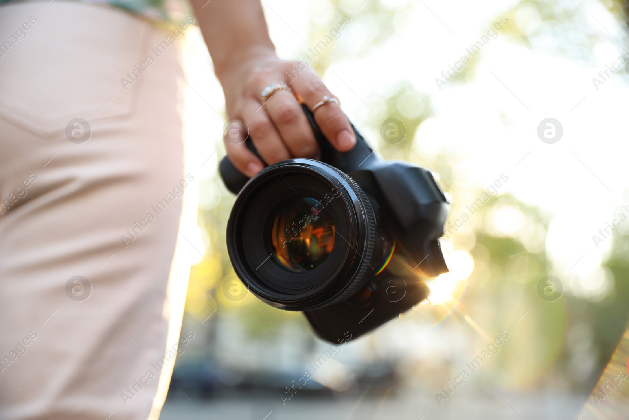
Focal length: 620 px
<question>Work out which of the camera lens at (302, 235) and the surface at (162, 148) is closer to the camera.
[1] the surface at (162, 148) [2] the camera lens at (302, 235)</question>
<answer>1</answer>
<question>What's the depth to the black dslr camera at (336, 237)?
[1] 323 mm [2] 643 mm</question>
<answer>1</answer>
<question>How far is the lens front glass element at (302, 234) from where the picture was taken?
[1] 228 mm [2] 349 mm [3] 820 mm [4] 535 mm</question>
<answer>2</answer>
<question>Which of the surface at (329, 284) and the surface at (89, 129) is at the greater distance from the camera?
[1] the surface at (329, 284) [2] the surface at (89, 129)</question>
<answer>1</answer>
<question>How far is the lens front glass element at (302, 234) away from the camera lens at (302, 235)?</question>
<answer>1 mm</answer>
